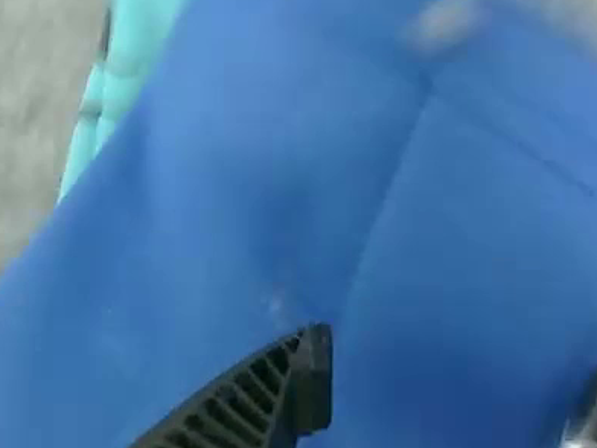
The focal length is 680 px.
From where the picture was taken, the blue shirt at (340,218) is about 6.8 in away.
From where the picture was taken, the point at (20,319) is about 6.7 in away.
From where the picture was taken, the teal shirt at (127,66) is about 8.9 in away.
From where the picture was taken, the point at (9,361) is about 6.6 in away.
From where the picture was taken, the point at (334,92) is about 6.8 in away.
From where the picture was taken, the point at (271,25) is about 6.9 in away.
